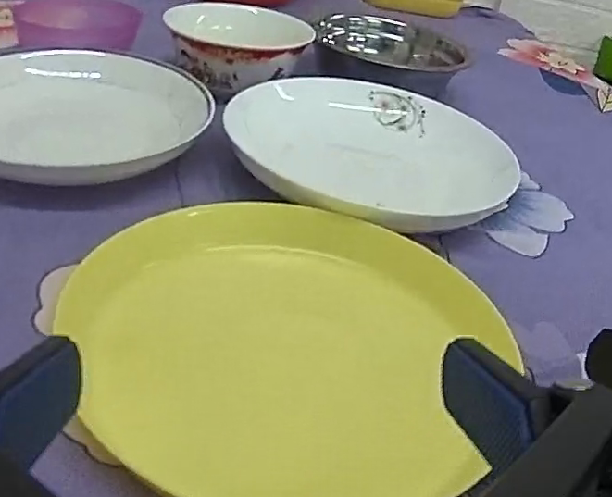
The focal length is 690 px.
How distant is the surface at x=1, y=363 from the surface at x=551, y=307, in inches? 10.0 in.
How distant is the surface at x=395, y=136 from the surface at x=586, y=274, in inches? 6.5 in.
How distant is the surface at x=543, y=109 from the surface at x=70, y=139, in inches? 16.4 in.
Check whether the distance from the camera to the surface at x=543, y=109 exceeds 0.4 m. Yes.
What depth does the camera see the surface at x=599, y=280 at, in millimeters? 360 mm.
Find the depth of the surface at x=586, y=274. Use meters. 0.365 m.
